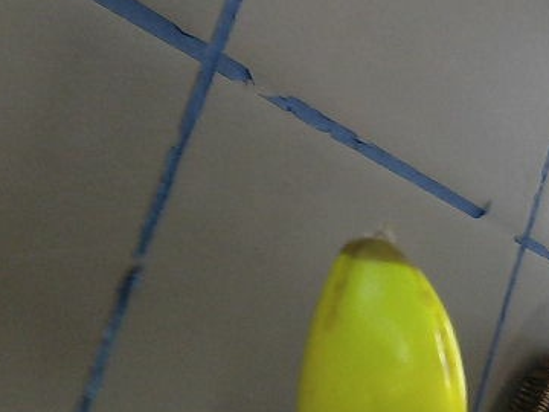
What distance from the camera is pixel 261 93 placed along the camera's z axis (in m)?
0.383

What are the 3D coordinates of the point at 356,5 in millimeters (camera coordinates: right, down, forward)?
(49, -121, 418)

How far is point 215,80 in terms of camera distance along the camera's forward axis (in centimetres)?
36.0

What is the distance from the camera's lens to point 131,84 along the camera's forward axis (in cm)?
32.8

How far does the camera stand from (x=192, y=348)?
389mm

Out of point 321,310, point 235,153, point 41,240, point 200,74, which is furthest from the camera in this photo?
point 235,153

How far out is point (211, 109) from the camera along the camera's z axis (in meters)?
0.362

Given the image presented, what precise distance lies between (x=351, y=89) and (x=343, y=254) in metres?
0.210

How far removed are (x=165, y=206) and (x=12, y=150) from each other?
82mm

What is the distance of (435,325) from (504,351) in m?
0.470

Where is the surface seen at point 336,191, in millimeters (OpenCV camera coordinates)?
(39, -9, 442)

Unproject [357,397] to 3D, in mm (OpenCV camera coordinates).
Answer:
(24, 54, 204)

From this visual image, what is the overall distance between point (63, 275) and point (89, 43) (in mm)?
103

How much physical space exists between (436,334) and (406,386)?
2.1 centimetres

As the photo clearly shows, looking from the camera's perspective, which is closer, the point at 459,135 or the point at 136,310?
the point at 136,310

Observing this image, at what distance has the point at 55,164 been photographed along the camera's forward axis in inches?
12.27

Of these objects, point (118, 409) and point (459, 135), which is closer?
point (118, 409)

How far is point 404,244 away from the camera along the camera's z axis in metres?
0.505

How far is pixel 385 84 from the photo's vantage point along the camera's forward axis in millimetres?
454

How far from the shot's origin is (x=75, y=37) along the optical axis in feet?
0.999

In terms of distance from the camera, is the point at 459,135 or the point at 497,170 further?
the point at 497,170

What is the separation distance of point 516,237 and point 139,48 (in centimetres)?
42.0

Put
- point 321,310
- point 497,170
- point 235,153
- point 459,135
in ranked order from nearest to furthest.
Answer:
point 321,310, point 235,153, point 459,135, point 497,170
